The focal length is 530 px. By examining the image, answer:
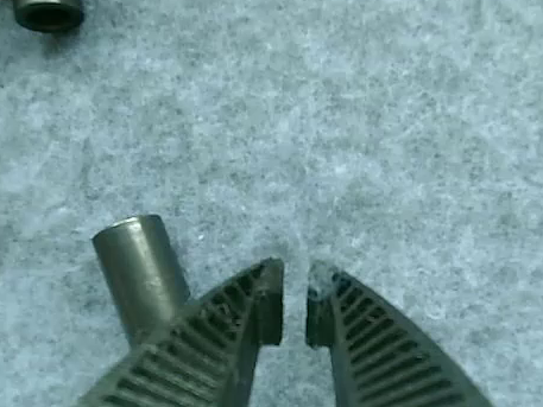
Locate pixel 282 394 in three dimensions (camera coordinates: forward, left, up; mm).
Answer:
(140, -3, -49)

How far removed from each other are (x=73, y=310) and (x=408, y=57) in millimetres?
115

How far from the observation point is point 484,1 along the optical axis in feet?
0.451

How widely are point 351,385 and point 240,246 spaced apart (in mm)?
63

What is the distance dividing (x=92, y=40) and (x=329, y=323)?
110 millimetres

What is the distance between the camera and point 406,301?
0.135m

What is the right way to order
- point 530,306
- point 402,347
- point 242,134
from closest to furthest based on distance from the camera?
point 402,347
point 530,306
point 242,134

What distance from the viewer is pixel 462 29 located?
13.8 centimetres

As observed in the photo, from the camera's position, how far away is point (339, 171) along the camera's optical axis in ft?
0.465

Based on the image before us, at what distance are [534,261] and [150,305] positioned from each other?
0.095 m

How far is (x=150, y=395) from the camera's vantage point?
8.8cm

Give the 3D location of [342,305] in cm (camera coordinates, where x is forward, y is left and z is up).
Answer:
(11.1, -1.5, -2.1)

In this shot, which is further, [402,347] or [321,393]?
[321,393]

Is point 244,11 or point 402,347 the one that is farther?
point 244,11

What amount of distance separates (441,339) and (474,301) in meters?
0.013

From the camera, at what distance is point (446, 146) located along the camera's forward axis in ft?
0.447

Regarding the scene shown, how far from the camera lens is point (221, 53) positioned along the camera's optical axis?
15.3cm

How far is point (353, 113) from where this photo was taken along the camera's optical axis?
142mm

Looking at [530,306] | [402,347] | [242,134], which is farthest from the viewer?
[242,134]

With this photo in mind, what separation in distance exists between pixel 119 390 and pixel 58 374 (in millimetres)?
77

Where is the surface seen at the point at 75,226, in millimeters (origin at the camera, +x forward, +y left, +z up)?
(157, 55, -6)

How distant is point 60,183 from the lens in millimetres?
160
